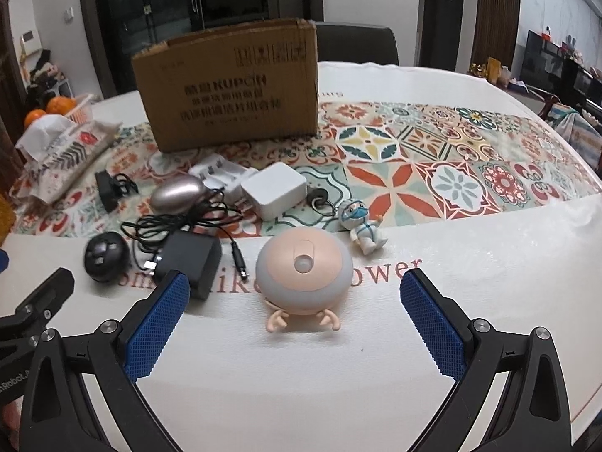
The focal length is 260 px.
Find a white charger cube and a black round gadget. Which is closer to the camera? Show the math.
White charger cube: pixel (273, 189), depth ≈ 23.6 cm
Black round gadget: pixel (106, 255), depth ≈ 18.1 cm
Comparison: 18.1 < 23.6
Answer: black round gadget
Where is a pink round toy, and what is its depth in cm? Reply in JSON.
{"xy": [304, 271], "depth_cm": 16.2}
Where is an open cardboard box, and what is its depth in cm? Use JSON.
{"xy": [228, 86], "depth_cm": 27.7}
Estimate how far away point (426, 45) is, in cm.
277.6
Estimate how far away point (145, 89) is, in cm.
26.4
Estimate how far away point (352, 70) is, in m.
0.588
